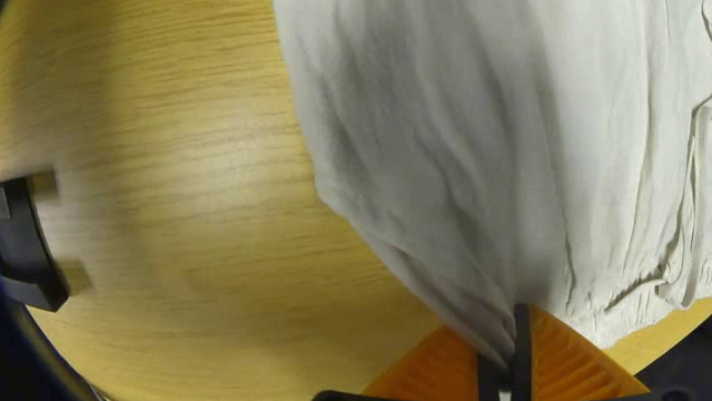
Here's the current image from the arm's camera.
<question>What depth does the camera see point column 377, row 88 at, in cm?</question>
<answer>10.9 cm.</answer>
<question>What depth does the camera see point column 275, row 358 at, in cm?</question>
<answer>13.3 cm.</answer>
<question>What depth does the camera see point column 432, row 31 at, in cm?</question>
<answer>10.4 cm.</answer>
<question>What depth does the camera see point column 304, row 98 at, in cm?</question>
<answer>10.9 cm.</answer>
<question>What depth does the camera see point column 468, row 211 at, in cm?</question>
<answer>12.1 cm.</answer>
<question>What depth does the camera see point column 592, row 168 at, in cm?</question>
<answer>12.4 cm.</answer>
